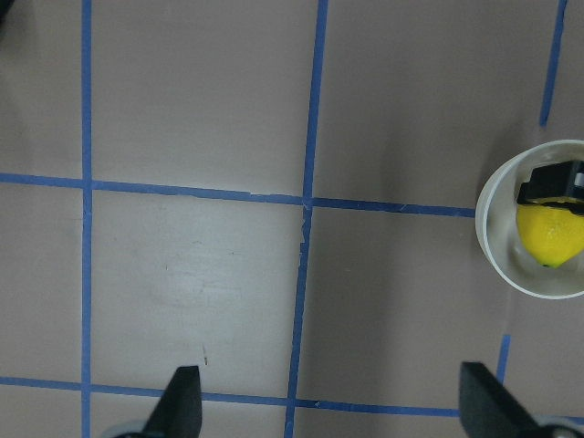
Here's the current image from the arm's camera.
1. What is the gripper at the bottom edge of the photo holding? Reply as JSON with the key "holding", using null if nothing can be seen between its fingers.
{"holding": null}
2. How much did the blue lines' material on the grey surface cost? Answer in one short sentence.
The photo can't show what it cost, so I can't tell.
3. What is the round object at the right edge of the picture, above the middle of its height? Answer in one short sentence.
It is a white bowl or dish, partly cut off by the edge.
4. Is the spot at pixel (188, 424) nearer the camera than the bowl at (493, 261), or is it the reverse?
the spot at pixel (188, 424)
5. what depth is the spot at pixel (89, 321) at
~0.478 metres
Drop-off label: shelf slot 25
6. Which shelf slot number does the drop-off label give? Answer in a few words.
Slot 25
